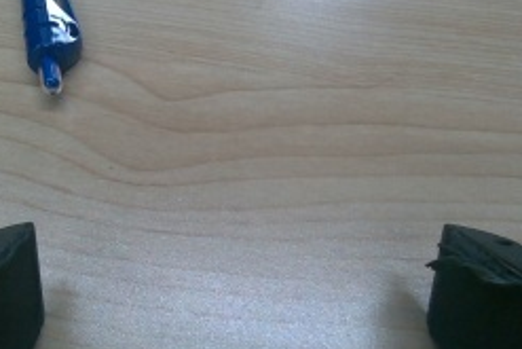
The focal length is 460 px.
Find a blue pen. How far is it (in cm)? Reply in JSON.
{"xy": [49, 15], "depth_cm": 13.5}
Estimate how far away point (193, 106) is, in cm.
12.9
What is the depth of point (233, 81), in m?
0.134
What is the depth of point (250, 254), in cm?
10.9
